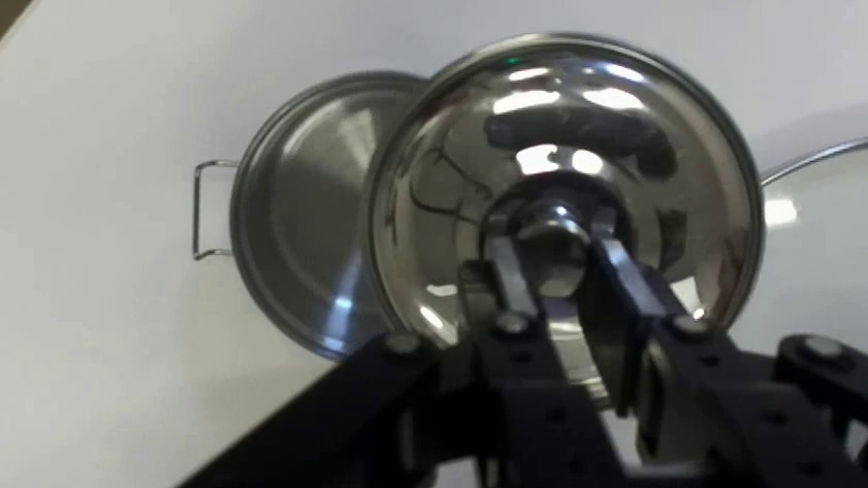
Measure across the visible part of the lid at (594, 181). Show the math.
Real span ≈ 9.3 cm
Opposite edges: (367, 196), (756, 172)
Span in the image = √((756 − 367)² + (196 − 172)²) = 390 px
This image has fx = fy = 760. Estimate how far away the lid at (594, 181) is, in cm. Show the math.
Depth = focal length × real span / span in the image = 760 × 9.3 / 390 = 18.1 cm
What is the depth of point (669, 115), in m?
0.18
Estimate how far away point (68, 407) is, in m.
0.31
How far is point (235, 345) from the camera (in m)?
0.30
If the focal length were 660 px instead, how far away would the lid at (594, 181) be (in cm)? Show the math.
Depth = focal length × real span / span in the image = 660 × 9.3 / 390 = 15.7 cm
